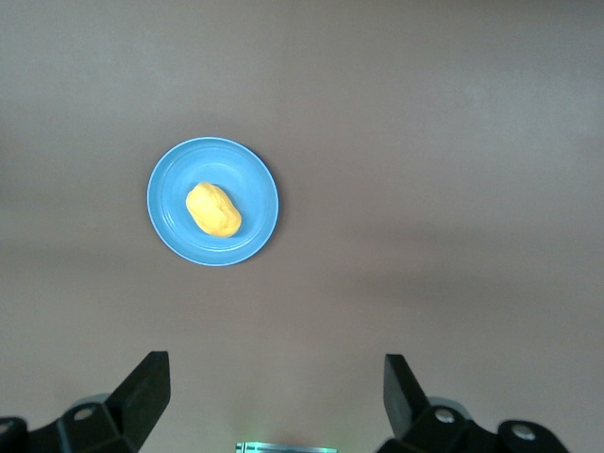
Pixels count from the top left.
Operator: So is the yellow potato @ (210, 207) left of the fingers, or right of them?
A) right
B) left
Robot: B
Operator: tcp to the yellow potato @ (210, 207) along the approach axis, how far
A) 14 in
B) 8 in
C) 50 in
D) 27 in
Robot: A
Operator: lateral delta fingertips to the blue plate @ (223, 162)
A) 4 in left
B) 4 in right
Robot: A
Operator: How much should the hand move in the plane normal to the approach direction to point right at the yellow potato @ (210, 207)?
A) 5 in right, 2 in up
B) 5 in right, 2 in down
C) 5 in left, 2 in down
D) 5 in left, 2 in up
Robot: D
